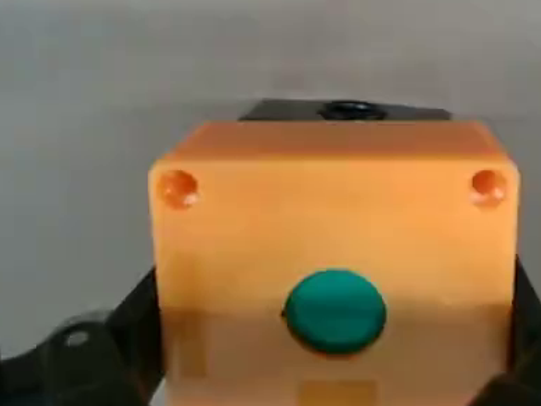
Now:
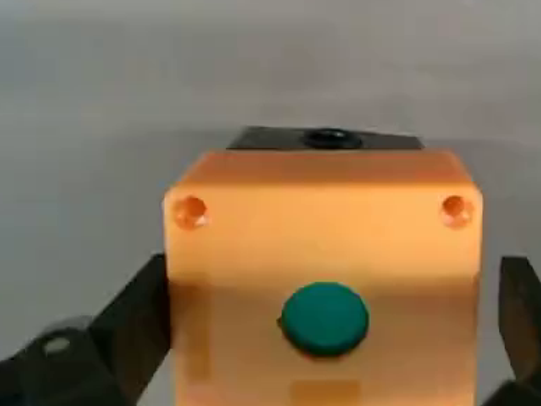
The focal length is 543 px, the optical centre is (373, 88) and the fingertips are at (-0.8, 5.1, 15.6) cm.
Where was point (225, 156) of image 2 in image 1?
[222, 127]
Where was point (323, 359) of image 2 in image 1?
[334, 357]
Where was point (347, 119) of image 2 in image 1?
[369, 91]
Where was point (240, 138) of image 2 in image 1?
[251, 111]
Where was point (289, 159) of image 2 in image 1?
[296, 129]
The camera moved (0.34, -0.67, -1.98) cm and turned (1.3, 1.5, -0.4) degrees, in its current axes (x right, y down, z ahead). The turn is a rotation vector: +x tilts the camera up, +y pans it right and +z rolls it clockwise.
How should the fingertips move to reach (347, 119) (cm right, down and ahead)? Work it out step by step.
In image 1: (369, 91)
Lens distortion: small
Corrected for the turn = (369, 91) rotated by (-1.3, -1.5, 0.4) degrees = (355, 103)
Disparity in y = 103 − 119 = -16 px
Pixels from centre = 103 − 88 = 15 px
Depth = (focal length × move down − pixels from centre × move ahead) ÷ disparity = (543 × (-0.67) − 15 × (-1.98)) ÷ (-16) = (-363.81 − (-29.7)) ÷ (-16) = -334.11 ÷ (-16) = 20.9 cm
Right of the camera = (x − centre x) × depth ÷ focal length = (347 − 373) × 20.9 ÷ 543 = -1.0 cm
Down from the camera = (y − centre y) × depth ÷ focal length = (119 − 88) × 20.9 ÷ 543 = 1.2 cm
Offset = (right, down, depth) − fingertips = (-1.0, 1.2, 20.9) − (-0.8, 5.1, 15.6) = (-0.2, -3.9, 5.3) cm
If I closed now, would that point be between the fingertips? no
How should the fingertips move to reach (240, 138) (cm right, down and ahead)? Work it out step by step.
In image 1: (251, 111)
Lens distortion: small, but the shift is too small to rely on once the turn is undone
Depth ≈ 20.2 cm
Right of the camera = (x − centre x) × depth ÷ focal length = (240 − 373) × 20.2 ÷ 543 = -4.9 cm
Down from the camera = (y − centre y) × depth ÷ focal length = (138 − 88) × 20.2 ÷ 543 = 1.9 cm
Offset = (right, down, depth) − fingertips = (-4.9, 1.9, 20.2) − (-0.8, 5.1, 15.6) = (-4.1, -3.2, 4.6) cm
If I closed now, would that point be between the fingertips? no
